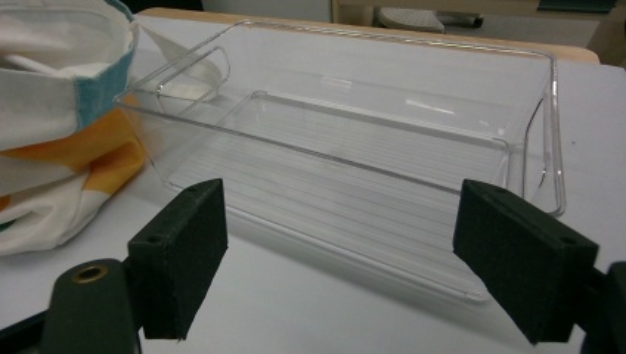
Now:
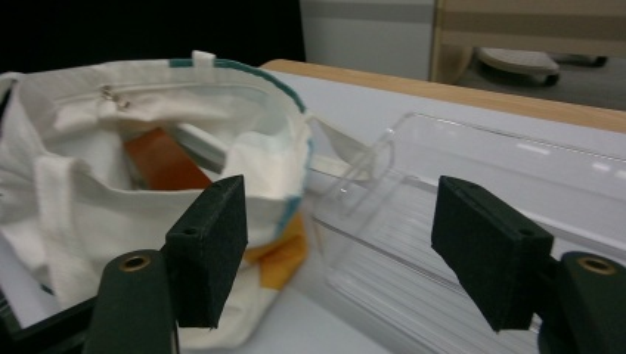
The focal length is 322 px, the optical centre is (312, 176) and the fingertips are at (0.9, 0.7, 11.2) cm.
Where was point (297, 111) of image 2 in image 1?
[127, 24]
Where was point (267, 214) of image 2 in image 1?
[57, 96]
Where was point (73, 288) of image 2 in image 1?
out of view
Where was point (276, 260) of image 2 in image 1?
[108, 169]
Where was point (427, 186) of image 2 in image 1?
[279, 99]
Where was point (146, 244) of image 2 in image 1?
out of view
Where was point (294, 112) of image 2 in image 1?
[126, 27]
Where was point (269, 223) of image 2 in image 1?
[66, 111]
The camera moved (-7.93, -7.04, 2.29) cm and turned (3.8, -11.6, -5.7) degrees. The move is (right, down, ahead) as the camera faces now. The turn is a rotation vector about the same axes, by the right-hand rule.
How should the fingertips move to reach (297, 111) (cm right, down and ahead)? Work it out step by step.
In image 1: (127, 24)
Lens distortion: small
With the camera's turn undone = (127, 24) rotated by (-3.8, 11.6, 5.7) degrees = (222, 48)
Shift in x = 222 - 297 = -75 px
Pixels from centre = 222 - 312 = -90 px
Depth = (focal length * move right - pixels from centre * move ahead) / shift = (322 * (-7.93) - (-90) * 2.29) / (-75) = (-2553.46 - (-206.1)) / (-75) = -2347.36 / (-75) = 31.3 cm
Right of the camera = (x - centre x) * depth / focal length = (297 - 312) * 31.3 / 322 = -1.5 cm
Down from the camera = (y - centre y) * depth / focal length = (111 - 176) * 31.3 / 322 = -6.3 cm
Offset = (right, down, depth) - fingertips = (-1.5, -6.3, 31.3) - (0.9, 0.7, 11.2) = (-2.4, -7.0, 20.1) cm
Would closing now pinch that exact spot? no
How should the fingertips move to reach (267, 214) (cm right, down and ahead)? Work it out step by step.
In image 1: (57, 96)
Lens distortion: small
With the camera's turn undone = (57, 96) rotated by (-3.8, 11.6, 5.7) degrees = (159, 108)
Shift in x = 159 - 267 = -108 px
Pixels from centre = 159 - 312 = -153 px
Depth = (focal length * move right - pixels from centre * move ahead) / shift = (322 * (-7.93) - (-153) * 2.29) / (-108) = (-2553.46 - (-350.37)) / (-108) = -2203.09 / (-108) = 20.4 cm
Right of the camera = (x - centre x) * depth / focal length = (267 - 312) * 20.4 / 322 = -2.9 cm
Down from the camera = (y - centre y) * depth / focal length = (214 - 176) * 20.4 / 322 = 2.4 cm
Offset = (right, down, depth) - fingertips = (-2.9, 2.4, 20.4) - (0.9, 0.7, 11.2) = (-3.8, 1.7, 9.2) cm
Would closing now pinch that exact spot? no
